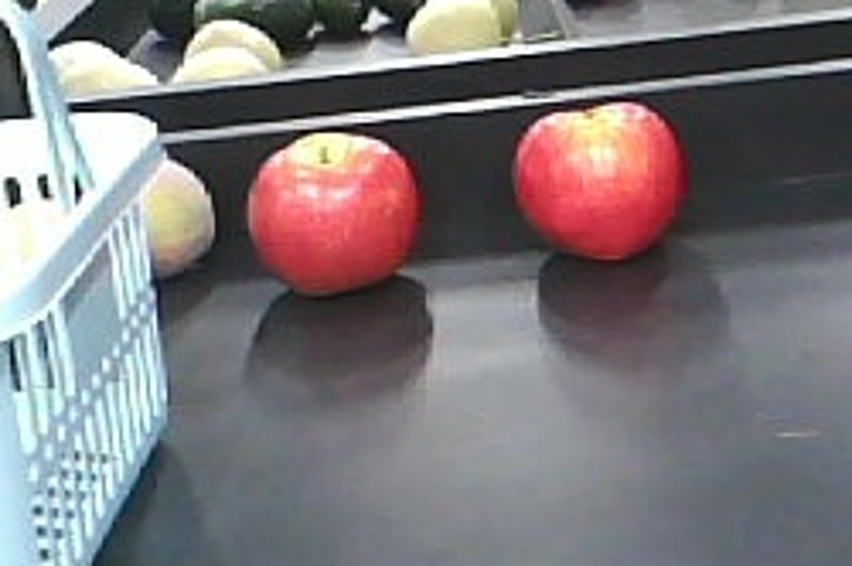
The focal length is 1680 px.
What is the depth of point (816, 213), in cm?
103.0
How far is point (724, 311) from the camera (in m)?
0.899
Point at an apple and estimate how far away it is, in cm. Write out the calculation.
Position in the image: (332, 206)
Opposite edges: (247, 213), (417, 213)
Span in the image = 417 - 247 = 170 px
Actual span ≈ 9.6 cm
Distance = focal length × actual span / span in the image = 1680 × 9.6 / 170 = 94.9 cm
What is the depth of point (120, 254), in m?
0.747
